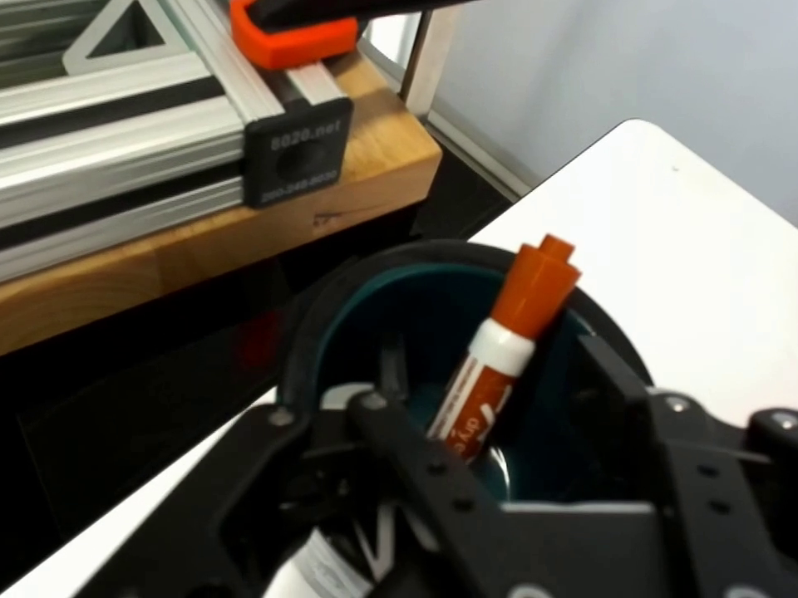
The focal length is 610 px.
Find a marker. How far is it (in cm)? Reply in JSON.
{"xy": [475, 399], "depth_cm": 16.7}
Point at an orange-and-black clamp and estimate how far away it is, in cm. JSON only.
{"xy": [293, 37], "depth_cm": 19.5}
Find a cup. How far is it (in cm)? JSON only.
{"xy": [304, 348], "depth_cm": 15.4}
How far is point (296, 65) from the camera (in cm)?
20.1
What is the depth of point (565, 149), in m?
1.275
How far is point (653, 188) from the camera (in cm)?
35.5
